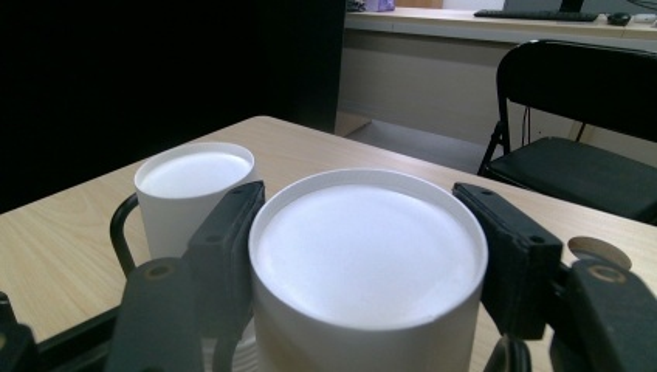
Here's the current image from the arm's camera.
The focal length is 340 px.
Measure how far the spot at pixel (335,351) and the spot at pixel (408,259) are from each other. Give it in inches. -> 1.1 inches
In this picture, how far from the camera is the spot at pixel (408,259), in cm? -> 7.9 centimetres
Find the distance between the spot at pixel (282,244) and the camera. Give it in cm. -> 8.3 centimetres
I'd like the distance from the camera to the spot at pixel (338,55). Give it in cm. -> 139.0 centimetres
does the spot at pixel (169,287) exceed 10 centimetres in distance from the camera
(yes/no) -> No
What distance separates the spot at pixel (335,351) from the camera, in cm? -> 6.4 centimetres
